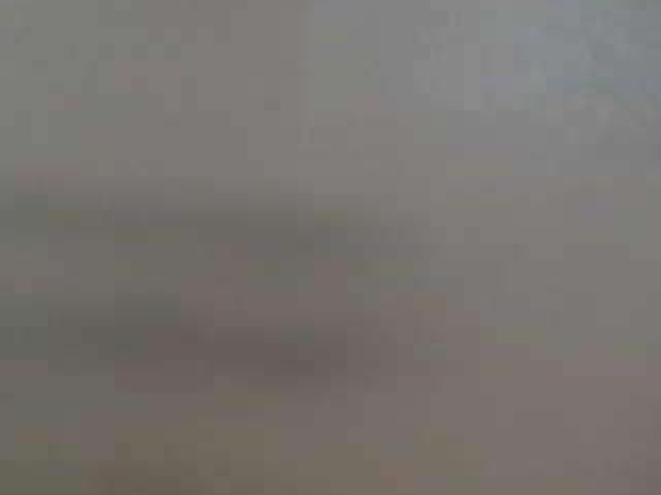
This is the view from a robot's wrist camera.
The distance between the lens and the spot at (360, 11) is 59.2 centimeters.
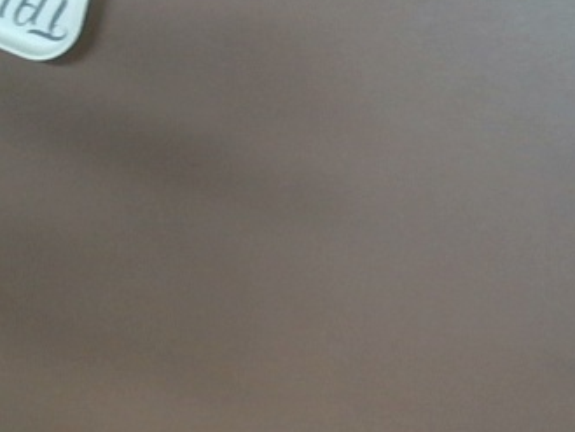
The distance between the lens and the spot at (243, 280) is 52.8 centimeters.
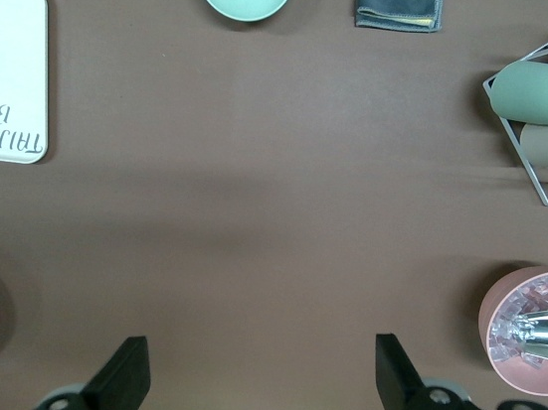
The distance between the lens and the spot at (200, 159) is 60.7 centimeters.
